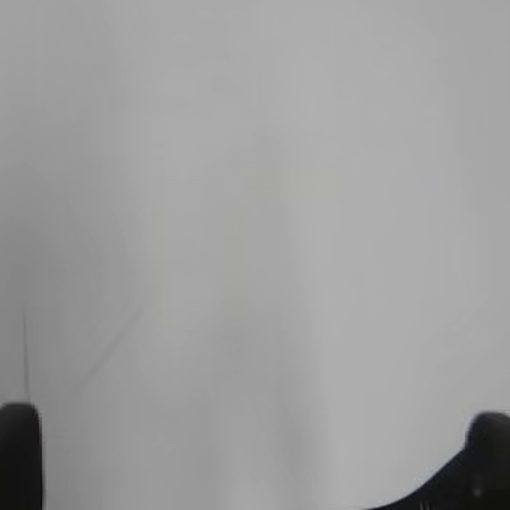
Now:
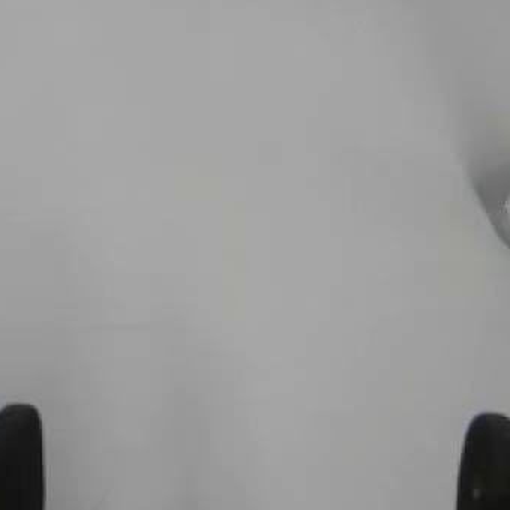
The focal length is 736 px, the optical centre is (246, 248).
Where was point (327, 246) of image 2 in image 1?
[421, 0]
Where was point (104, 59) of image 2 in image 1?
out of view
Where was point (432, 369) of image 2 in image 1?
out of view
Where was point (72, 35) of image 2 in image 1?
out of view
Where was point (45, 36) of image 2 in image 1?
out of view
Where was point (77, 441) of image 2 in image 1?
[108, 244]
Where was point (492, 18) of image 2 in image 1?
out of view
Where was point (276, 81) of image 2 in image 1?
out of view
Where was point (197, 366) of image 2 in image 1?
[248, 159]
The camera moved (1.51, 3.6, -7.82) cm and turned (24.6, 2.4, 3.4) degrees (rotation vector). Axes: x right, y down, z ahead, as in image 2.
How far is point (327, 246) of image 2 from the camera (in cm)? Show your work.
Match in image 1: (421, 0)
Lens distortion: small
With the camera's turn undone = (421, 0) rotated by (-24.6, -2.4, -3.4) degrees = (376, 317)
Parallax in y = 317 − 246 = 71 px
Pixels from centre = 317 − 248 = 69 px
Depth = (focal length × move down − pixels from centre × move ahead) / parallax = (736 × 3.6 − 69 × (-7.82)) / 71 = (2649.6 − (-539.58)) / 71 = 3189.18 / 71 = 44.9 cm
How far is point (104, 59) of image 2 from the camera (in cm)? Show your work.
Match in image 1: out of view, so can't triangulate
Depth by eye ≈ 54.2 cm
